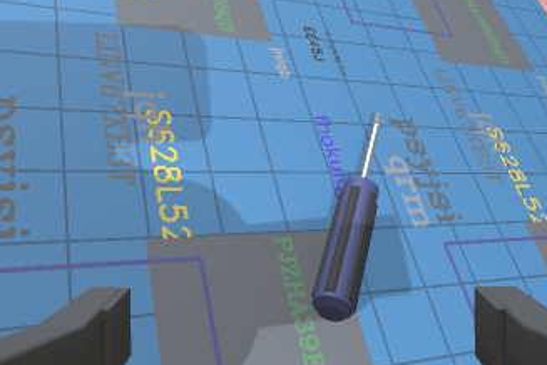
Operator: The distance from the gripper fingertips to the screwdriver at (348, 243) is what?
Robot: 10.1 cm
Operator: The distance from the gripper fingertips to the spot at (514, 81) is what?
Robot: 31.9 cm
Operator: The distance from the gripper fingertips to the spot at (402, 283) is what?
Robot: 13.1 cm
